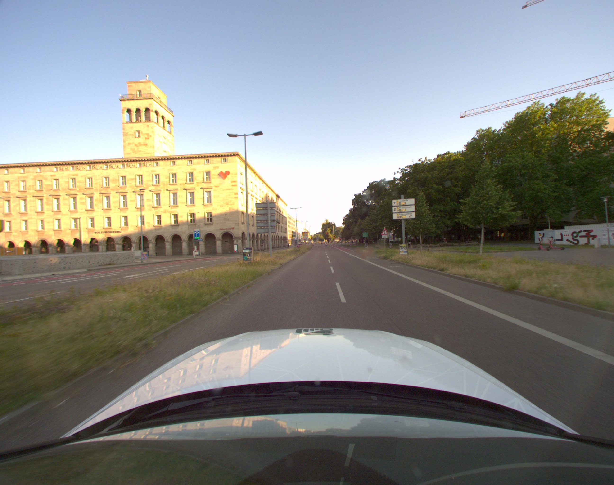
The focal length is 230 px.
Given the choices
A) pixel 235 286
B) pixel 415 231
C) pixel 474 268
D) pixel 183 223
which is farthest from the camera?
pixel 183 223

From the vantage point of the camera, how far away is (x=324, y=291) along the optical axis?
291 inches

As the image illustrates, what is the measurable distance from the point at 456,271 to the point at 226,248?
1845 inches

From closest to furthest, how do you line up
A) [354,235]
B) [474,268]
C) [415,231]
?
[474,268], [415,231], [354,235]

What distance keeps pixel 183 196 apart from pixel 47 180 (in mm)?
29305

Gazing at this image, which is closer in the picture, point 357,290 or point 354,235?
point 357,290

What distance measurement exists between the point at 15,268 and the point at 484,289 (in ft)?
103

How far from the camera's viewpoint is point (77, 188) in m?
47.6

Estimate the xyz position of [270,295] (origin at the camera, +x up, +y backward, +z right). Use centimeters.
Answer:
(-161, -687, -123)

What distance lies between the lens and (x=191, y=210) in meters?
46.5

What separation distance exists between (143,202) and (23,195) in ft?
86.1

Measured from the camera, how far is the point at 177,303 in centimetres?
488

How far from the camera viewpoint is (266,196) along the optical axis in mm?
70804

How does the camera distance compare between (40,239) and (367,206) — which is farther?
(367,206)

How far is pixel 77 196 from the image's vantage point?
47.5 meters

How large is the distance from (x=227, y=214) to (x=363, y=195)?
1733 inches

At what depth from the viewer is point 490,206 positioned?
14.7 m

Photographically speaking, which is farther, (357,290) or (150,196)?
(150,196)

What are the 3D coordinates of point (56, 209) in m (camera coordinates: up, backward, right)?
(6.54, -48.18, -53.37)

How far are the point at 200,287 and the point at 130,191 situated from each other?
54.1 meters

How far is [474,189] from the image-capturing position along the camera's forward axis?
15.5m

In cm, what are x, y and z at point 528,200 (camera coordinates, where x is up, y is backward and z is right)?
(661, -3786, 3571)

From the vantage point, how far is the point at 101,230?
47311 millimetres
